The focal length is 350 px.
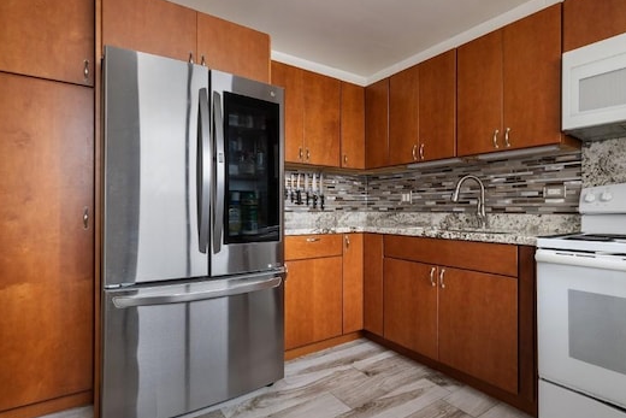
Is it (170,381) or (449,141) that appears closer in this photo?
(170,381)

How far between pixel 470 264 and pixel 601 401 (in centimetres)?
82

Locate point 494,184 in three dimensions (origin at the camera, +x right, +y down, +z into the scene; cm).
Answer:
(130, -17, 247)

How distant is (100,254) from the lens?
167 centimetres

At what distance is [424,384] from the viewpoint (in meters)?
2.11

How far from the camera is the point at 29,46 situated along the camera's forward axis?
68.4 inches

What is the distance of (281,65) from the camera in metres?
2.61

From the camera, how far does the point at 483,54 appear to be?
2179 mm

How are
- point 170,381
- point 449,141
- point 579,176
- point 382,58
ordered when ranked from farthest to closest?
point 382,58, point 449,141, point 579,176, point 170,381

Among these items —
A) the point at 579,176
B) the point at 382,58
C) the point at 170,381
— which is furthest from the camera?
the point at 382,58

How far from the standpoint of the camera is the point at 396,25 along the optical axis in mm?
2492

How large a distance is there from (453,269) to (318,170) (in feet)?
4.84

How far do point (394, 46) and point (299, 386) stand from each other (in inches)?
103

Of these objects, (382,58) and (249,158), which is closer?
(249,158)

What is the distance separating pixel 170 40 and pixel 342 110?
4.91 ft

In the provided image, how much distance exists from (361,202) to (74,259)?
2435 millimetres

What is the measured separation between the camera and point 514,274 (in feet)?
6.01

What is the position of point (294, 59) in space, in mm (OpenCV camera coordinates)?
(-164, -1311, 3042)

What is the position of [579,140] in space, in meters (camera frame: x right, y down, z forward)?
(1.53, -0.39, 1.98)

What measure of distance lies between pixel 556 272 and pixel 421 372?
112 cm

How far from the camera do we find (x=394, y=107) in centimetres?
281

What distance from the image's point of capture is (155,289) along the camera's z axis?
64.7 inches

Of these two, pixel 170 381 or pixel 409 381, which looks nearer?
pixel 170 381
